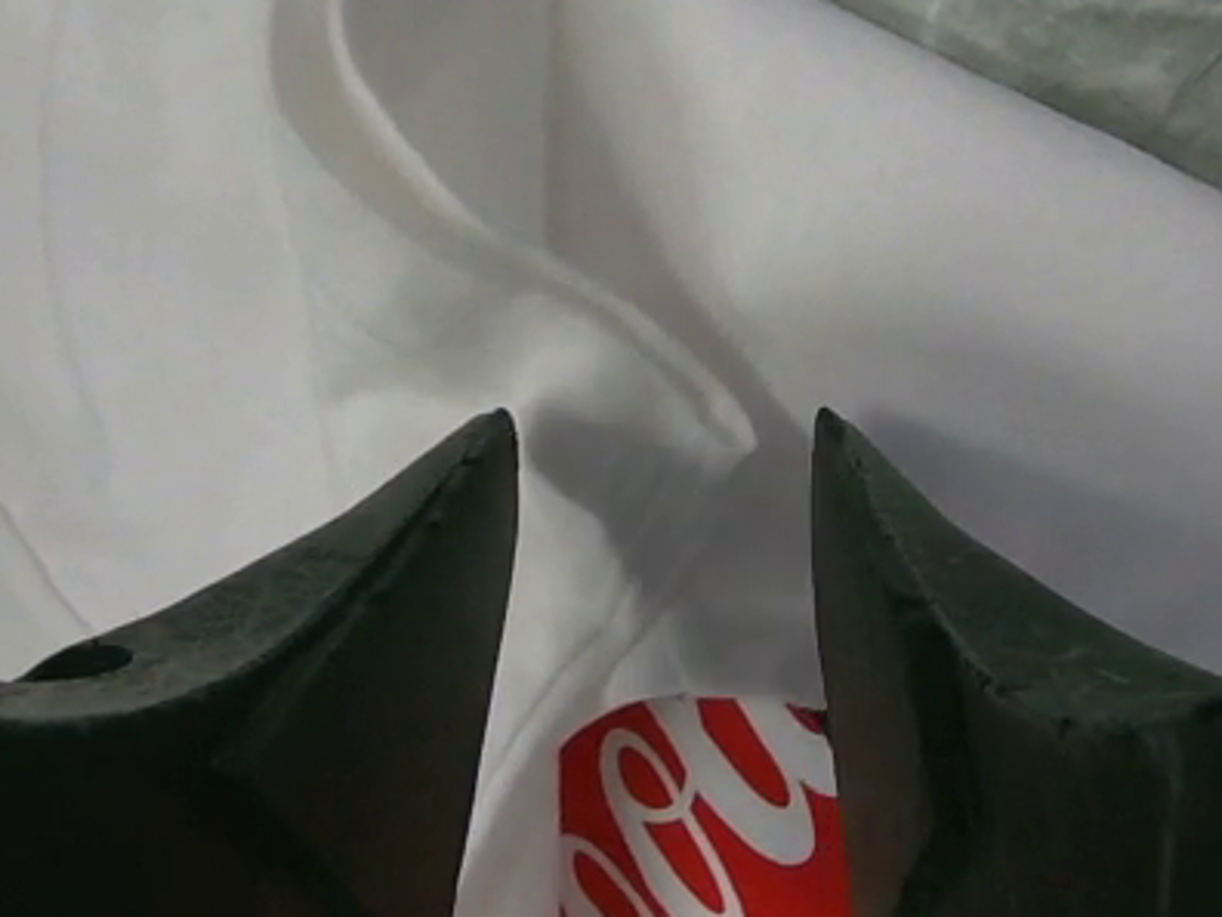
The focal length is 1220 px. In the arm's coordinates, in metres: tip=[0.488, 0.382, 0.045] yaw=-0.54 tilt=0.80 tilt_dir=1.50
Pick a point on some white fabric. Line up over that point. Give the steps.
White fabric: pixel (189, 128)
Spot straight below the gripper: (679, 432)
Offset right in the picture ≈ -0.084 m
Offset up in the picture ≈ 0.037 m
Picture right, in the arm's axes = (cos(yaw), sin(yaw)) = (cos(-0.54), sin(-0.54)) = (0.858, -0.514)
Picture up, in the arm's axes = (-sin(yaw), cos(yaw)) = (0.514, 0.858)
Move = offset right * picture right + offset up * picture up = -0.084 * (0.858, -0.514) + 0.037 * (0.514, 0.858) = (-0.053, 0.075) m
New position = tip + move = (0.488, 0.382) + (-0.053, 0.075) = (0.435, 0.457) m
Length of the move = sqrt((-0.053)^2 + 0.075^2) = 0.092 m
Already lined up (within 0.02 m)? 0.092 >= 0.02, so no
